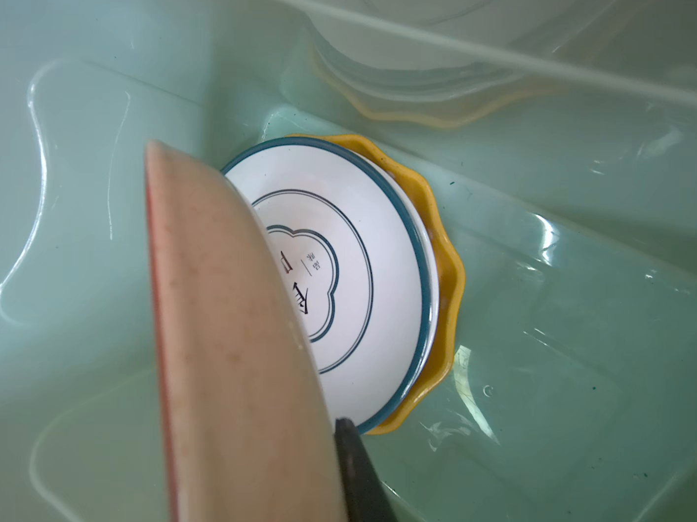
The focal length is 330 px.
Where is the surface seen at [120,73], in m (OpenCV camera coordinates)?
(-0.116, -0.090, 0.152)

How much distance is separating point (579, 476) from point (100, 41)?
32.3cm

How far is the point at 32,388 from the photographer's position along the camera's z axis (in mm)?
174

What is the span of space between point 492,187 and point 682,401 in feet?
0.431

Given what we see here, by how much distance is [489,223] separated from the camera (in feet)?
0.683

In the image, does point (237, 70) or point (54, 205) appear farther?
point (237, 70)

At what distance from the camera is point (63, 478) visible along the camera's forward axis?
6.11 inches

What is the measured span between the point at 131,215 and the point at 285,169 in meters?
0.103

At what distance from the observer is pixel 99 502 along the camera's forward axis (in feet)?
0.509

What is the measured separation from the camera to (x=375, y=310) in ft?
0.641

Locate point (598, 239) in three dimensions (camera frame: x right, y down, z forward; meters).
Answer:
(0.128, -0.011, 0.191)

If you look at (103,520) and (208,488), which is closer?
(208,488)

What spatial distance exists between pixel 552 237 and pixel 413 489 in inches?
6.88

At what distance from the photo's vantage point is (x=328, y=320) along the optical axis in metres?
0.209

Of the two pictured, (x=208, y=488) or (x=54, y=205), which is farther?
(x=54, y=205)

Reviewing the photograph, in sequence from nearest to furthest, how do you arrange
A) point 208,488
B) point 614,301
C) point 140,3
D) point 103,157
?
1. point 208,488
2. point 140,3
3. point 103,157
4. point 614,301

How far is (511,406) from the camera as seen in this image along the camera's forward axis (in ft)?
0.698

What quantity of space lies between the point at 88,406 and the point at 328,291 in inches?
6.42

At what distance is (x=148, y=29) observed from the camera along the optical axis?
5.81 inches

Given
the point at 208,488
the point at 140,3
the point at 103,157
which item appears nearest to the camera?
the point at 208,488

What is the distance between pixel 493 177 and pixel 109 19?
0.697ft

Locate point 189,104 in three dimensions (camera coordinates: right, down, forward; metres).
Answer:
(-0.099, -0.091, 0.192)

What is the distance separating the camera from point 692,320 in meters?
0.183
